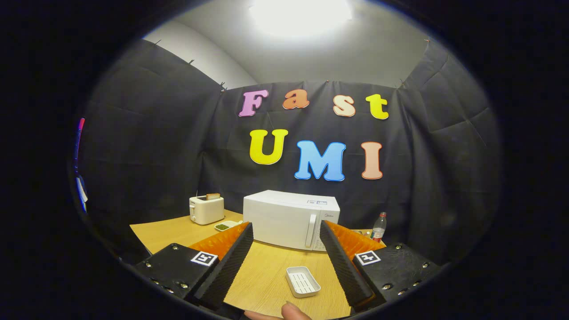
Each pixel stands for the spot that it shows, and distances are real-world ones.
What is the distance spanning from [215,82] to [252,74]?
1.389 meters

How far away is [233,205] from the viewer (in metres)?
1.073

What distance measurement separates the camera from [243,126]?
1.186m

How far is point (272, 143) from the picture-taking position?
1108mm

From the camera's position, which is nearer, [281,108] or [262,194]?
[262,194]

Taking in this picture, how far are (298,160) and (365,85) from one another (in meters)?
1.003

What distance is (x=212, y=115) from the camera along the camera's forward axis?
4.018 feet

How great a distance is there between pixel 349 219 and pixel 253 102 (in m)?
1.371

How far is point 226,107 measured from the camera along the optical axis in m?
1.256

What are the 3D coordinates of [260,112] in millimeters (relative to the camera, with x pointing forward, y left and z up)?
(1182, 258, 538)

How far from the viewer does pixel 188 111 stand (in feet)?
3.184

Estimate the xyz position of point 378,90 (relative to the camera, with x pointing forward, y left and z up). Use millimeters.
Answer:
(945, -787, 771)

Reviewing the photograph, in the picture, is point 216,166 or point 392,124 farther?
point 216,166

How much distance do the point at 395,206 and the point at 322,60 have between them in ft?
7.828

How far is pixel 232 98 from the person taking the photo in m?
1.270

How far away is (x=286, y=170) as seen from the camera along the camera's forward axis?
1.052 m

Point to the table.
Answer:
[266, 275]

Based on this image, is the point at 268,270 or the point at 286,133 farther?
the point at 286,133
